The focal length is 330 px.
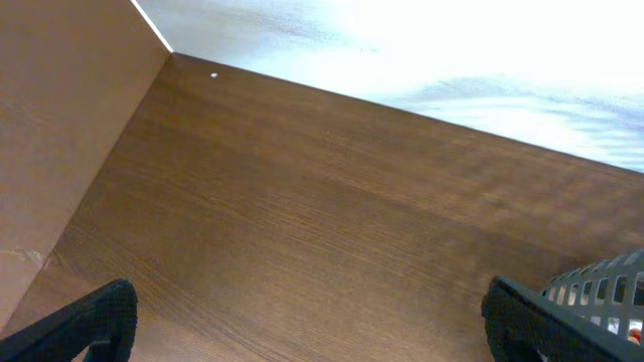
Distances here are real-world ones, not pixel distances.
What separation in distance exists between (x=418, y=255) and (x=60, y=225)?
56.4 cm

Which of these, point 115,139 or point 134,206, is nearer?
point 134,206

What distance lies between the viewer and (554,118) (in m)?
0.42

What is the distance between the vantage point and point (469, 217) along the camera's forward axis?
1.536ft

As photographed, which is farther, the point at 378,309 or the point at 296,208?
the point at 296,208

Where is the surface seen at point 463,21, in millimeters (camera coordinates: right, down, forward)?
(149, -171, 346)

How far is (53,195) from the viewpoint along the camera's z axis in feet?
1.64

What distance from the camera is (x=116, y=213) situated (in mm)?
534

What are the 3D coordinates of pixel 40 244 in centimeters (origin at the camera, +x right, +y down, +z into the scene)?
(-44.0, 9.8, 50.3)

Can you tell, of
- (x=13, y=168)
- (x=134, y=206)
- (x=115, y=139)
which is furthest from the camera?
(x=115, y=139)

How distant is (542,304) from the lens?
0.07 m

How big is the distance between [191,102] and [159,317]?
36.3 centimetres

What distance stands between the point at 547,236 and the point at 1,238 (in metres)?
0.76

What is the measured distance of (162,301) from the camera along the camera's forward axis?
18.78 inches

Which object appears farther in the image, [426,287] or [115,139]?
[115,139]

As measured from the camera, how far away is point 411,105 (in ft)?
1.70

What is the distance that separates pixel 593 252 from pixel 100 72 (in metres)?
0.77

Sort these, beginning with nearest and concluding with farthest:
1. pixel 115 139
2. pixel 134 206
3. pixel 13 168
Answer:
pixel 13 168 → pixel 134 206 → pixel 115 139

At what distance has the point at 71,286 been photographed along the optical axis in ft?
1.64

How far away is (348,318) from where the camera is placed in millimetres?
441

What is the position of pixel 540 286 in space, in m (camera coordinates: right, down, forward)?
(0.287, 0.138, 0.428)

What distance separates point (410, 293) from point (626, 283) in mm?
235

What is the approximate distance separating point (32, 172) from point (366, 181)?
1.587 ft
